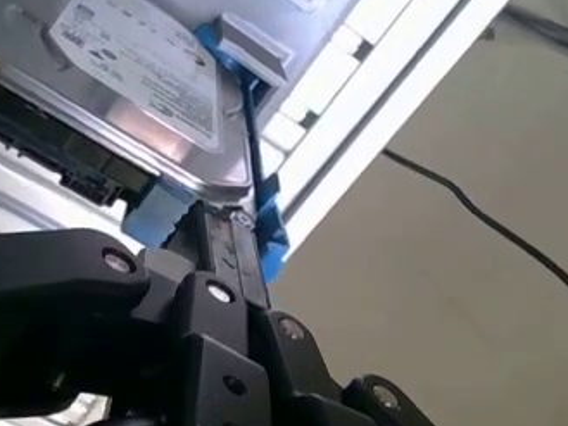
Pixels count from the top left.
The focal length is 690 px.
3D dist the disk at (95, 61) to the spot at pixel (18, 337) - 12 cm.
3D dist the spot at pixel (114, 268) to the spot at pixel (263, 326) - 3 cm.
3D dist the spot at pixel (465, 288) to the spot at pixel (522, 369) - 26 cm.
